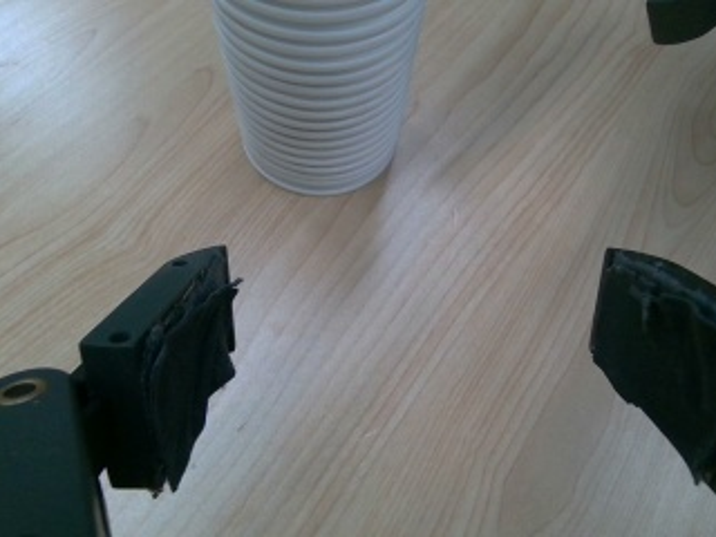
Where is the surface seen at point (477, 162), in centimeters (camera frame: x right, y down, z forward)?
(5.6, -4.9, 22.5)

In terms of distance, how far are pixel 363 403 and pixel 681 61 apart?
25.5cm

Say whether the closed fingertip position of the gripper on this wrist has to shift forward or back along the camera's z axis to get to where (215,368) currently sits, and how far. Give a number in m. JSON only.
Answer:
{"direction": "back", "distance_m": 0.024}

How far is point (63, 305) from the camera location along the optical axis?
0.611 feet

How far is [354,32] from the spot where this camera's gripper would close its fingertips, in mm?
78

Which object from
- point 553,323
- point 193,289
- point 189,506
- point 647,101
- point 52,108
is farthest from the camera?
point 647,101

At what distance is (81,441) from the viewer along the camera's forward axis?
58 millimetres

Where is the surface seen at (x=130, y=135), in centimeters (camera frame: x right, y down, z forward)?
(-10.3, -6.1, 22.2)

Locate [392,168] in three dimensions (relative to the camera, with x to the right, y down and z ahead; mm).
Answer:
(16, -45, 221)

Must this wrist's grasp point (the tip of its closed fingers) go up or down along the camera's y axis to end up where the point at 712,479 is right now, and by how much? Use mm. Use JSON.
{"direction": "down", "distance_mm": 30}

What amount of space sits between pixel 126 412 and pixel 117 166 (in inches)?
6.90

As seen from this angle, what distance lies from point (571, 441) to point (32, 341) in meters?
0.20

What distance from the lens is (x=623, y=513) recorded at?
0.17m

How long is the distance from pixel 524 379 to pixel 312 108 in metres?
0.13

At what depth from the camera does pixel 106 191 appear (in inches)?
8.21

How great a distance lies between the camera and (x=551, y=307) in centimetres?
19.6

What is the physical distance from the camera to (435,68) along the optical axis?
0.820ft

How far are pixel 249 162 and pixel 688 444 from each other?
0.19 m

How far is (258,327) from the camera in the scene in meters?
0.19

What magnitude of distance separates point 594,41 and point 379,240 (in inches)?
6.97

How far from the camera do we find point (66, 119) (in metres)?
0.22

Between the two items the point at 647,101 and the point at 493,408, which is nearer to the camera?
the point at 493,408

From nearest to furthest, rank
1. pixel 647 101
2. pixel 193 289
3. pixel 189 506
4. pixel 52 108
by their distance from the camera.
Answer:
pixel 193 289 → pixel 189 506 → pixel 52 108 → pixel 647 101

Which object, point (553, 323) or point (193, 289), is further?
point (553, 323)

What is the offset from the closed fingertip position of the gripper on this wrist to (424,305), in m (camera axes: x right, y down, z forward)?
(0.015, 0.013, 0.082)

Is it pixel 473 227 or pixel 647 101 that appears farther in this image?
pixel 647 101

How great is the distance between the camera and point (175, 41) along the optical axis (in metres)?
0.25
